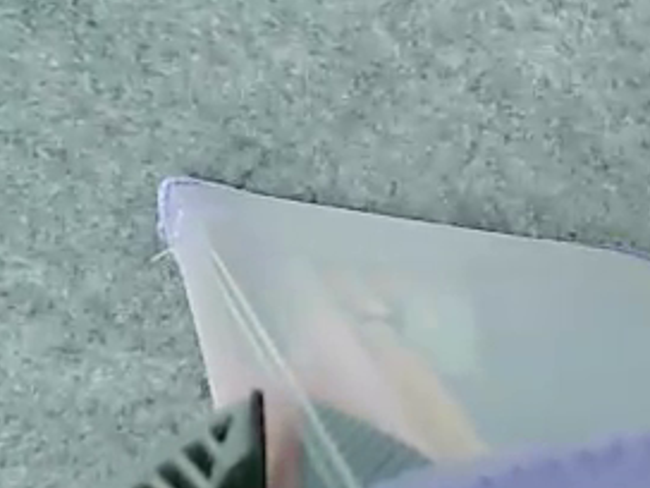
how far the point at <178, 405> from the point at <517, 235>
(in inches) Just about 4.3 inches.
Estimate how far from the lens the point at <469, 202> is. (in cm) About 31.1 centimetres.
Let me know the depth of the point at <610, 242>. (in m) Somewhere near 0.318 metres.
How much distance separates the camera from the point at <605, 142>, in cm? I'd estimate 32.4 centimetres.
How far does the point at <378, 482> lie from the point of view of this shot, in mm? 110 millimetres.
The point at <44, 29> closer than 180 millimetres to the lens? no
